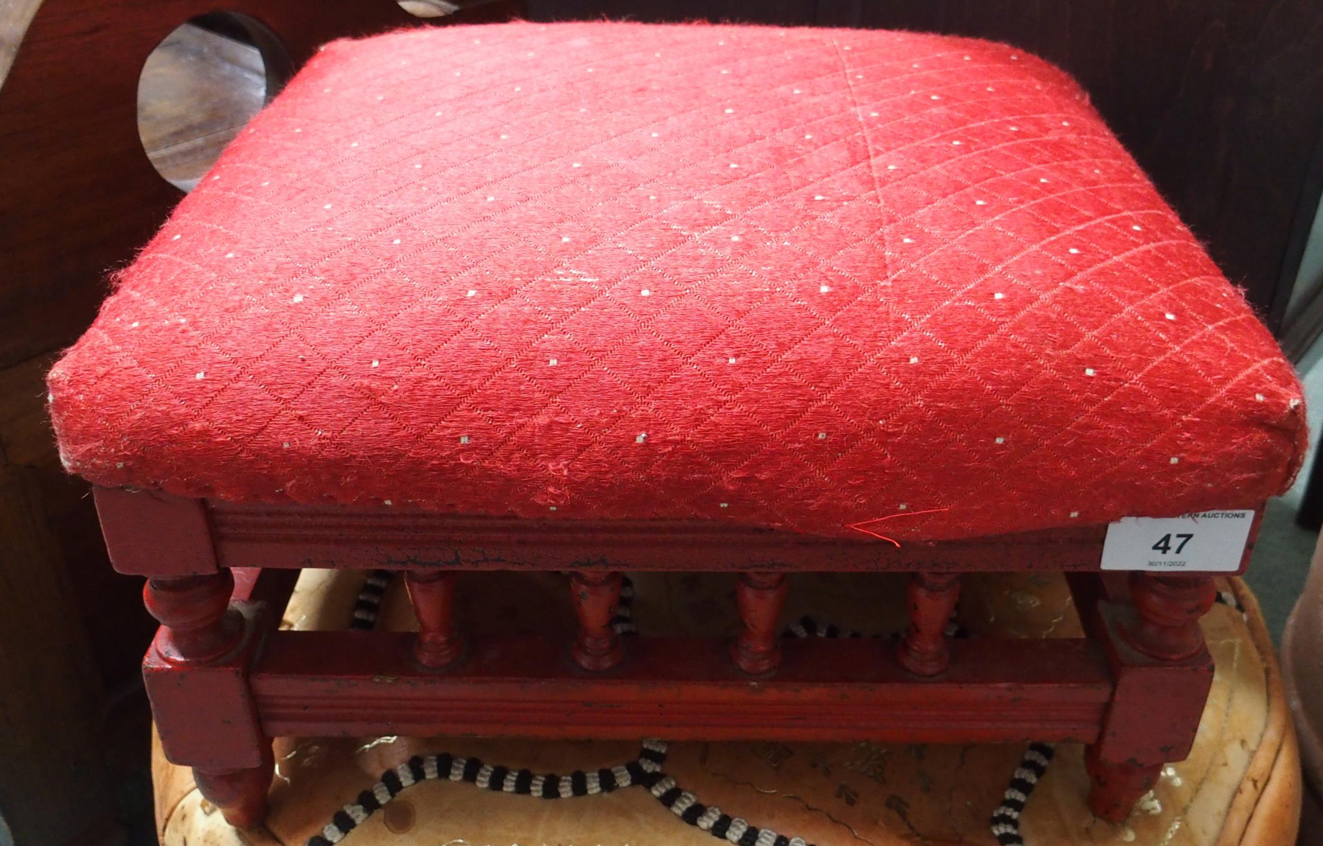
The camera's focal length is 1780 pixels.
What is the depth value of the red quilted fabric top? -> about 52.6 centimetres
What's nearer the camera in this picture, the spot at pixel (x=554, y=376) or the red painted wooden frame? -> the spot at pixel (x=554, y=376)
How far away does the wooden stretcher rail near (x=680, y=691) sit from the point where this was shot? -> about 59.3 centimetres
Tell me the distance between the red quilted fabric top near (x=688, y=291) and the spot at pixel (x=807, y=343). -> about 3.9 centimetres
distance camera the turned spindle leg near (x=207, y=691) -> about 58.0 centimetres
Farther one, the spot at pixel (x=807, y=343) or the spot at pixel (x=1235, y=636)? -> the spot at pixel (x=1235, y=636)
